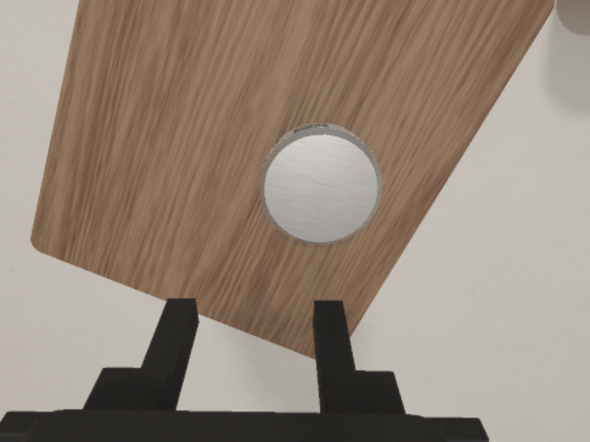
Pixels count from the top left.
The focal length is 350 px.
Question: Which way is the can at <320, 184>, left or right of the gripper jaws?
Answer: right

Question: How far vertically does the spot at <584, 331> sit from the gripper's forward line, in the gripper's own frame in millimeters? Leave out the unit. Use signs: + is up.
Answer: -148

Question: from the fingertips, is the spot at <214, 167> under 80mm away
Answer: no

Question: How far must the arm move sideways so the gripper is aligned with the spot at <49, 122> in millimeters? Leave out the unit. Count right as positive.
Answer: -171

Question: In the direction the fingers point, how far is the can at <320, 184> ahead of the jaws in millimeters? Leave out the unit.
Answer: 116

Question: Along the tool's pointing axis, how far past the tip is the spot at <49, 122> in millimeters? Leave out the unit.
Answer: 167

Question: Would the gripper have to move left or right to meet the spot at <584, 331>?
Answer: right

Question: The spot at <49, 122> relative to the end effector axis, up/down, as seen from the wrist camera in millimeters? Leave out the unit. Positive means up.
Answer: +20

